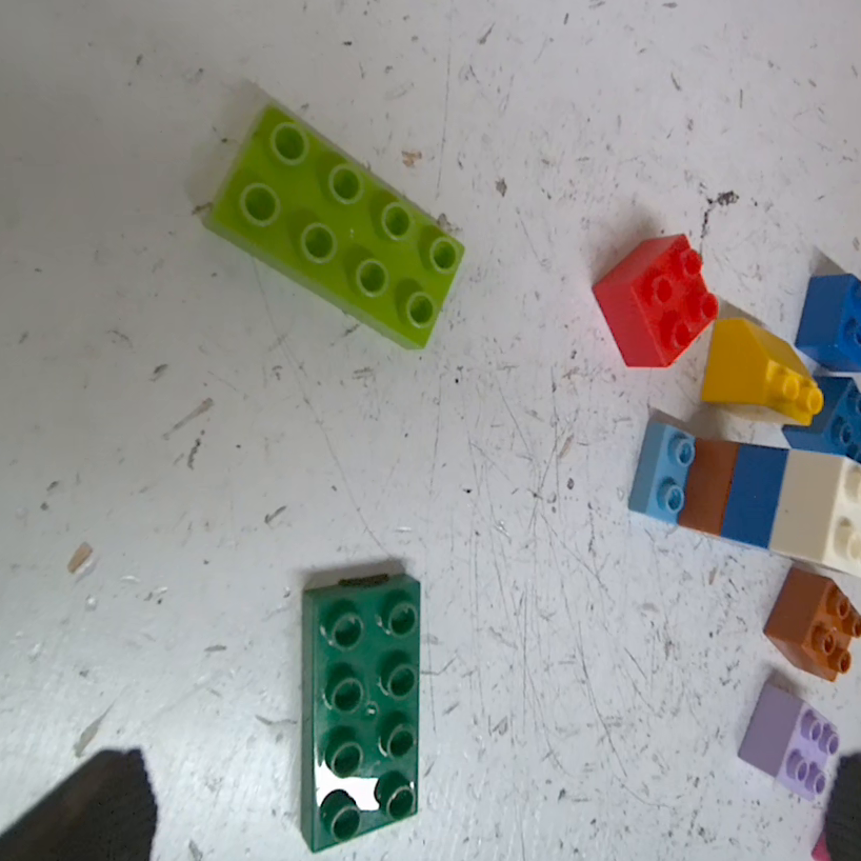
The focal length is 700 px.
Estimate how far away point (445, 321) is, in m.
0.211
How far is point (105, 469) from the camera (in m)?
0.162
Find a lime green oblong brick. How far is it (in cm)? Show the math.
Location: (300, 209)
Edges: (234, 161), (449, 293)
Size in pixels = sqrt((449 - 234)^2 + (293 - 161)^2) = 252 px
True size: about 6.3 cm
Distance = focal length * true size / size in pixels = 700 * 6.3 / 252 = 17.5 cm
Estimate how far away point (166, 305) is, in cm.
16.8
